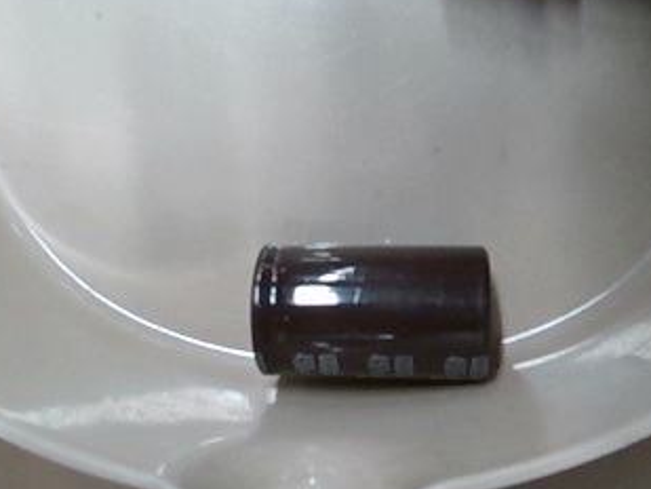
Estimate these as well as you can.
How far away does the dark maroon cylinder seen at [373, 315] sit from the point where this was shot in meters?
0.180

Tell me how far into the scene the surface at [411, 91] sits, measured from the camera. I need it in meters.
0.195

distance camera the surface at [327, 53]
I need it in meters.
0.198

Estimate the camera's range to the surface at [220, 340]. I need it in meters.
0.195

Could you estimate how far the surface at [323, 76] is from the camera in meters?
0.198

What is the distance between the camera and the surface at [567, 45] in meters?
0.191

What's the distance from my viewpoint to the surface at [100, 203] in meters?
0.199

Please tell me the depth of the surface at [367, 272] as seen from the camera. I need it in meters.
0.182

